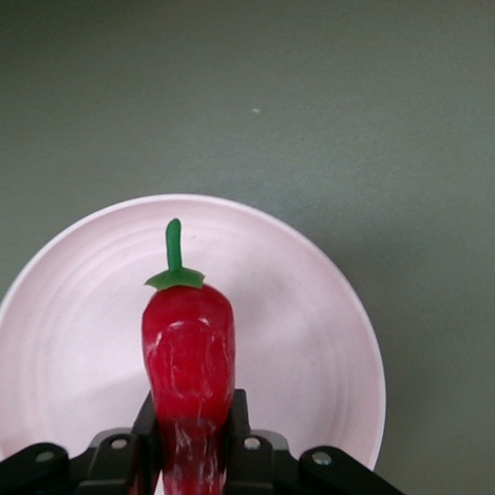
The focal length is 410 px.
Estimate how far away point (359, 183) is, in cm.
21.5
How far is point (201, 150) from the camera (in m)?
0.221
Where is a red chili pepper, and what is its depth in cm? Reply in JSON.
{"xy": [188, 359], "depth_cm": 12.5}
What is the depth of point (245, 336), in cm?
21.5
